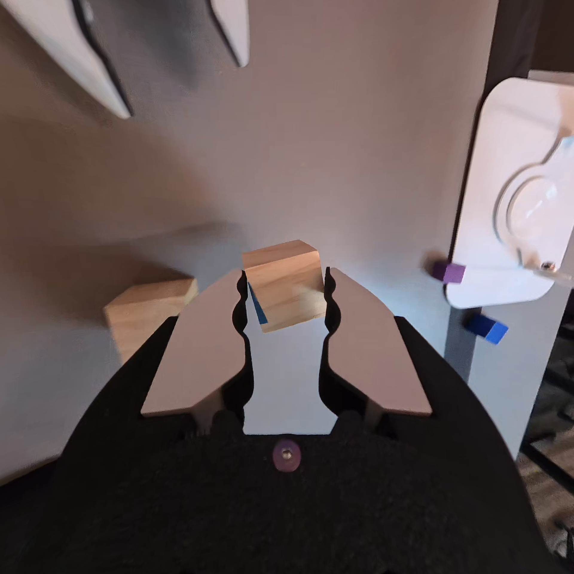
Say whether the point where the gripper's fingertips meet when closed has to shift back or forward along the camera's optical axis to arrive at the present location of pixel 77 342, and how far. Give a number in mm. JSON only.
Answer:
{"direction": "forward", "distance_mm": 62}

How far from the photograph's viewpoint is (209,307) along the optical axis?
0.318ft

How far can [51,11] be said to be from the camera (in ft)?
0.31

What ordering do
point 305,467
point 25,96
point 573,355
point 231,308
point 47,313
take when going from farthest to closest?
point 573,355 > point 47,313 > point 25,96 > point 231,308 > point 305,467

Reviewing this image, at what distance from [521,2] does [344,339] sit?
0.34 metres

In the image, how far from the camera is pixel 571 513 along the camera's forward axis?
2.32 metres

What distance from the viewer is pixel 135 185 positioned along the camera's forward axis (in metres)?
0.18

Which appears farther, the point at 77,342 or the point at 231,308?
the point at 77,342

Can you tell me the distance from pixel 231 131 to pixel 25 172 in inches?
5.70

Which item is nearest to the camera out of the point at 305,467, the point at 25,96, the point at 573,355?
the point at 305,467

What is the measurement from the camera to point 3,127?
157 mm

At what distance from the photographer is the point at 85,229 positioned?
0.603 feet

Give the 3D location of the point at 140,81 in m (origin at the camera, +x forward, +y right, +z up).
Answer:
(0.166, -0.101, 0.142)

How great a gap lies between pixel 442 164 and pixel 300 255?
0.21 m

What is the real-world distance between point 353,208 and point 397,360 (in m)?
0.18

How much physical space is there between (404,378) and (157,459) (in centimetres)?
6.4

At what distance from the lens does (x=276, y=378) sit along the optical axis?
0.26 m

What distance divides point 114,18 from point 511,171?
0.36 m

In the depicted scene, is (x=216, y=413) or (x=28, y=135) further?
(x=28, y=135)

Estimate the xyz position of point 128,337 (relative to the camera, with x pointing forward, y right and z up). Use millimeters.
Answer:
(165, -109, -35)

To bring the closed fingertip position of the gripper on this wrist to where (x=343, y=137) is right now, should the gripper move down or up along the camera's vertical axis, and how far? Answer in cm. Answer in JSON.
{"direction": "up", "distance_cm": 12.0}

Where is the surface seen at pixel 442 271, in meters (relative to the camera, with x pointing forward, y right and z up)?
(0.253, 0.163, 0.016)

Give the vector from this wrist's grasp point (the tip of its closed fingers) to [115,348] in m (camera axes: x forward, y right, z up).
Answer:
(0.071, -0.153, -0.063)

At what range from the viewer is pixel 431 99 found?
21.3 centimetres

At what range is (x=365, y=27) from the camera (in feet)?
0.61

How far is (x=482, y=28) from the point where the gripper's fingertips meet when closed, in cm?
27.6

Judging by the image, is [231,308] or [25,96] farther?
[25,96]
